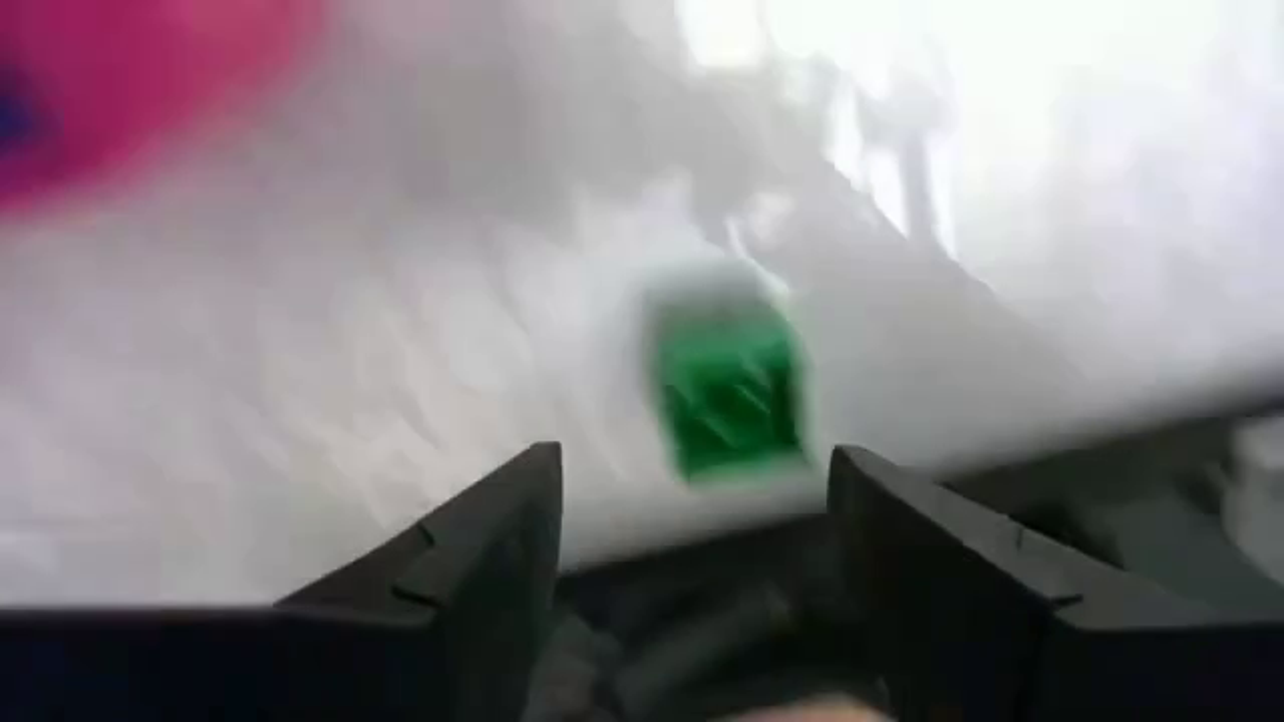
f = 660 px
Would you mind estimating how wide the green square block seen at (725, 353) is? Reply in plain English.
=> My estimate is 3.4 cm.
